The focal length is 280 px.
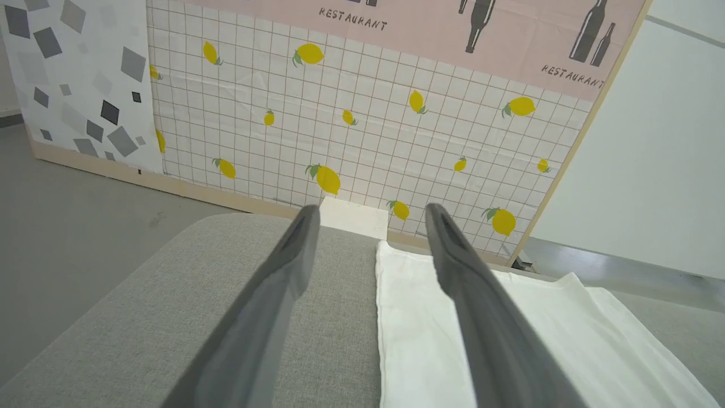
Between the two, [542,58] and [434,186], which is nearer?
[542,58]

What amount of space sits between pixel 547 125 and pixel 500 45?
10.21 inches

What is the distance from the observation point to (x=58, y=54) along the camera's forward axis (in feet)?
2.66

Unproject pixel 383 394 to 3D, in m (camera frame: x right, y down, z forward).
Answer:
(0.018, 0.158, 0.215)

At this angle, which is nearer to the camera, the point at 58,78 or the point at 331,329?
the point at 331,329

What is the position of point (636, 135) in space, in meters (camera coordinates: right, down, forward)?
(0.943, -0.198, 0.912)

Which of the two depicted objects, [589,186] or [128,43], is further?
[589,186]

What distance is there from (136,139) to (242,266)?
90.6 centimetres

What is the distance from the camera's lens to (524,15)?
668mm

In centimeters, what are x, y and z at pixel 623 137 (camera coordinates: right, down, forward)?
(90.3, -19.2, 92.2)

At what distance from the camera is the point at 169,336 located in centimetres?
23.0

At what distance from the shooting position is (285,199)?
3.165ft

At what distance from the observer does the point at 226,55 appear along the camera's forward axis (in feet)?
2.54

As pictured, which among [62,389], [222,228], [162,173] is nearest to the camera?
[62,389]

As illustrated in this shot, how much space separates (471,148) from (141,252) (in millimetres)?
995

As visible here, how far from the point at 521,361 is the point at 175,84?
103.7cm

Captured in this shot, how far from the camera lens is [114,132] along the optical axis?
3.019 ft

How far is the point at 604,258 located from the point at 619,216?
214mm

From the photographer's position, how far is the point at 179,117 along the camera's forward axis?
87.2 cm

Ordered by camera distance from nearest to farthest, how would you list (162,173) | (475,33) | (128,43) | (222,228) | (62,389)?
(62,389), (222,228), (475,33), (128,43), (162,173)

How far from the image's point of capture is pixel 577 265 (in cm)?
113.2

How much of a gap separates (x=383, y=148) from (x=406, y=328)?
63.8 cm

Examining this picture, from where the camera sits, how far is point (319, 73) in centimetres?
77.4
